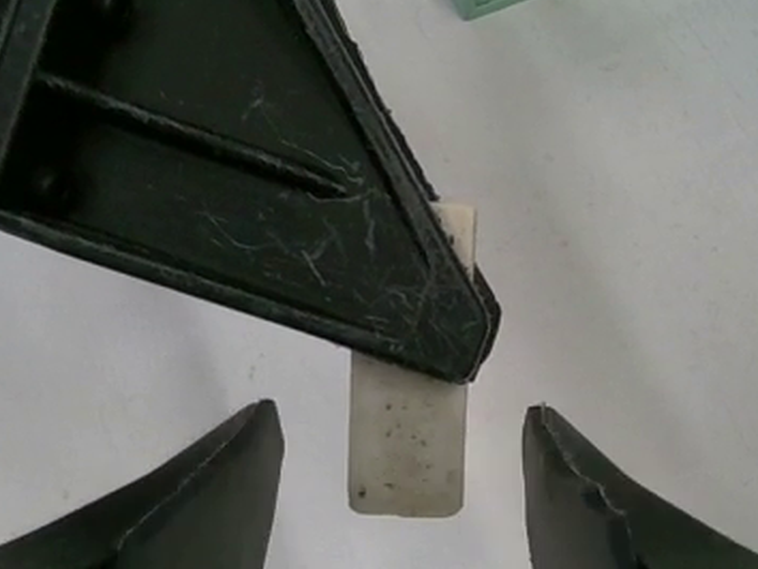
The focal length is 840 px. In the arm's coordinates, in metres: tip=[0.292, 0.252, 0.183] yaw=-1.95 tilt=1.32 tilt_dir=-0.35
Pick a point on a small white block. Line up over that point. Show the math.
Small white block: pixel (407, 433)
Spot straight below the gripper: (399, 426)
Offset right in the image ≈ 0.003 m
Offset up in the image ≈ -0.004 m
Image right, in the arm's axes = (cos(yaw), sin(yaw)) = (cos(-1.95), sin(-1.95)) = (-0.370, -0.929)
Image up, in the arm's axes = (-sin(yaw), cos(yaw)) = (0.929, -0.370)
Move = offset right × image right + offset up × image up = 0.003 × (-0.370, -0.929) + (-0.004) × (0.929, -0.370) = (-0.005, -0.001) m
Goal = tip + move = (0.292, 0.252) + (-0.005, -0.001) = (0.287, 0.251) m
Length of the move = √((-0.005)² + (-0.001)²) = 0.005 m
Lined up before moving (within 0.02 m)? 0.005 < 0.02, so yes
